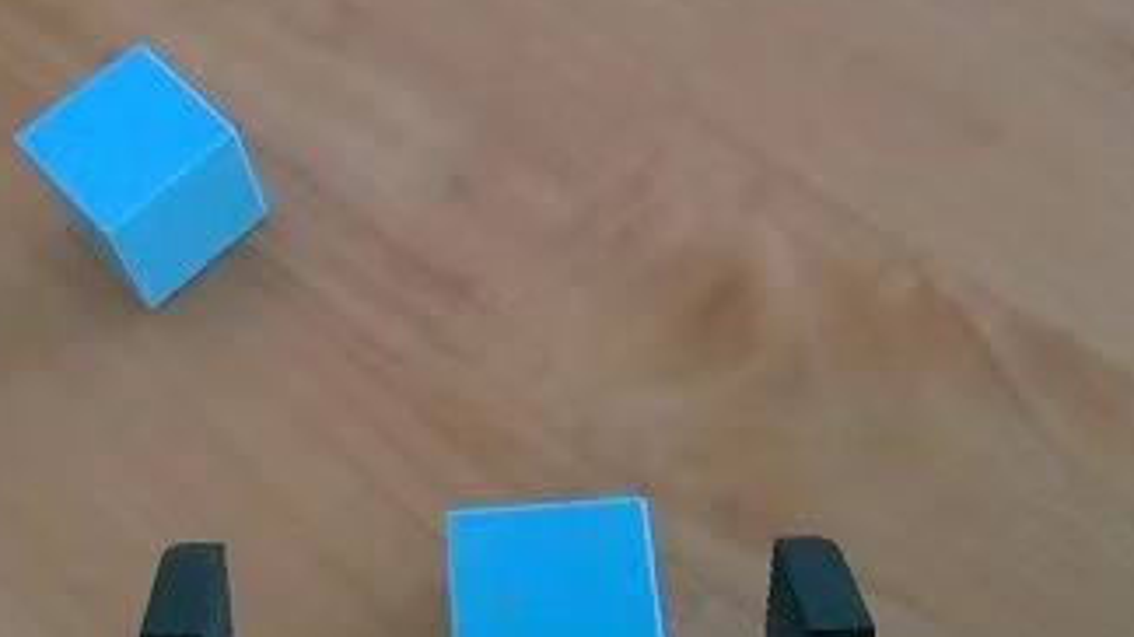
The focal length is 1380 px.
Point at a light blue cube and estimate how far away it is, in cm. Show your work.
Location: (138, 152)
Edge pixels: (84, 82), (216, 258)
Size in the image = sqrt((216 - 84)^2 + (258 - 82)^2) = 220 px
Physical size ≈ 4.2 cm
Depth = focal length * physical size / size in the image = 1380 * 4.2 / 220 = 26.3 cm
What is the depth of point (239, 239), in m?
0.271
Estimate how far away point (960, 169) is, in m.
0.261
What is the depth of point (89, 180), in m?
0.246
